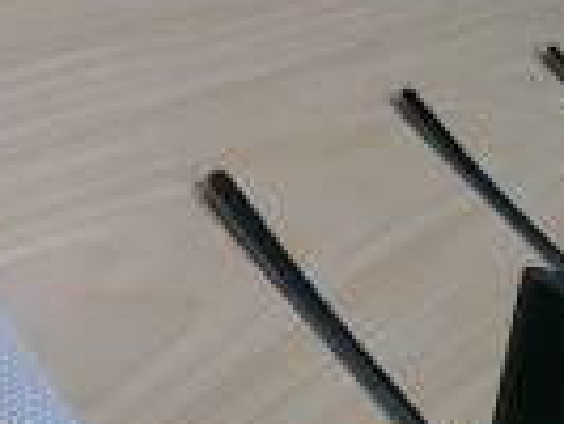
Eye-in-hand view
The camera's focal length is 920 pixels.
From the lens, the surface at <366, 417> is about 21.6 centimetres away.
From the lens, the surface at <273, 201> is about 24.9 centimetres away.
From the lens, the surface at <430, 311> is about 25.1 centimetres away.
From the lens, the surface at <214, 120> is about 26.0 centimetres away.
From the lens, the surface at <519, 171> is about 31.4 centimetres away.
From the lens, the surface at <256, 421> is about 19.9 centimetres away.
